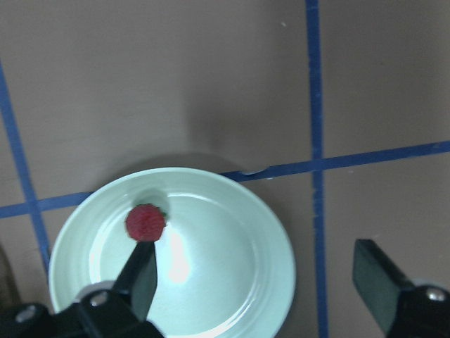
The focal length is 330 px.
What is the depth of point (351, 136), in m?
0.267
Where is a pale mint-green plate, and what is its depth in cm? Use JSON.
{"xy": [226, 257], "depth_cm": 28.3}
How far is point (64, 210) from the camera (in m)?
0.272
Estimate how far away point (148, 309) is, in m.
0.131
